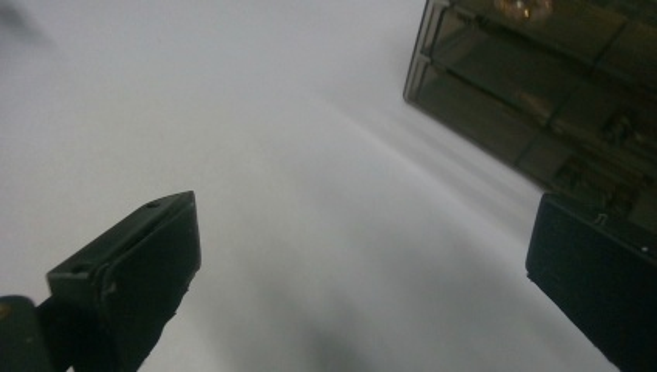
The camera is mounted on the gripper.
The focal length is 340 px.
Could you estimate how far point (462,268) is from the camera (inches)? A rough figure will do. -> 6 in
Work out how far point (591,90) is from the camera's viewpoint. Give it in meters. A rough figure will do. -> 0.15 m
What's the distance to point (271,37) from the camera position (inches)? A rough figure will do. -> 11 in
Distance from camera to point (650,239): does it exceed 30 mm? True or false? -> true
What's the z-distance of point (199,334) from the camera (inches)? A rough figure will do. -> 6 in
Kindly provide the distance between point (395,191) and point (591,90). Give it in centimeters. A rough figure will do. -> 10 cm
